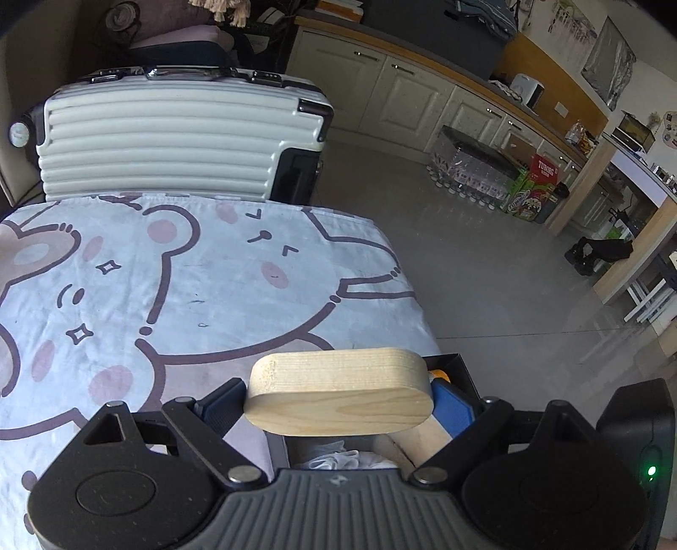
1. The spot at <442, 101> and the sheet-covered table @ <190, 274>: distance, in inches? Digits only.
52.9
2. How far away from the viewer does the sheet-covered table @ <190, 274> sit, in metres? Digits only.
0.353
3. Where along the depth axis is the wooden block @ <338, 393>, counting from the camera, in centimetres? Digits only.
12.6
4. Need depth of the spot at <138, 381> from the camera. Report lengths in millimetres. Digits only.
253
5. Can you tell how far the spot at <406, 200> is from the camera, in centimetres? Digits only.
106.7
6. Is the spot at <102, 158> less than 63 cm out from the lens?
yes
